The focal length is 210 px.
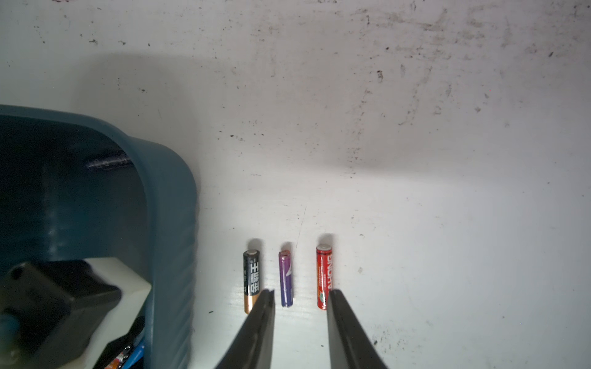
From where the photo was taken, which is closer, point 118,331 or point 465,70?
point 118,331

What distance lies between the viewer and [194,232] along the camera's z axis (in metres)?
0.176

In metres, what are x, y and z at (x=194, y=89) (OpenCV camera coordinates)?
(-0.086, -0.074, 0.175)

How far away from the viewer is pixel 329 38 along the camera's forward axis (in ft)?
0.545

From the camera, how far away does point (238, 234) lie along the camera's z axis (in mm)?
182

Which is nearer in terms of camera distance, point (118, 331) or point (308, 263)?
point (118, 331)

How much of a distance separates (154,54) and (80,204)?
5.55 inches

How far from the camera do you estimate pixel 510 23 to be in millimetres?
158

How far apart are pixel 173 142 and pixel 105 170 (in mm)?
65

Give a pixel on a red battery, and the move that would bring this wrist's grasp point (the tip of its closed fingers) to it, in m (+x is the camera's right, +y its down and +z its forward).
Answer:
[323,274], offset (0.022, 0.018, 0.072)

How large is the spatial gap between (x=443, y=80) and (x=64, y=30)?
0.319m

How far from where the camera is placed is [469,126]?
165mm

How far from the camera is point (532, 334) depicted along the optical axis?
0.573ft

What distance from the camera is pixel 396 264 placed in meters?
0.176

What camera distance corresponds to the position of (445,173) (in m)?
0.168

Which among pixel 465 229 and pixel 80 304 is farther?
pixel 465 229

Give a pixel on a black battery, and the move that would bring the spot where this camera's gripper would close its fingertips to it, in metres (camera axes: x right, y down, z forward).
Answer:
(251, 277), offset (-0.037, 0.022, 0.076)

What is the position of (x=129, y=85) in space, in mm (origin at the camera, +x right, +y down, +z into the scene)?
(-143, -79, 178)

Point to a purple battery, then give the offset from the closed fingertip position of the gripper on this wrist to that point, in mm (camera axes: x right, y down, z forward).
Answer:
[285, 277], offset (-10, 23, 78)

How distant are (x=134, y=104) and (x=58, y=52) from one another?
7.8cm
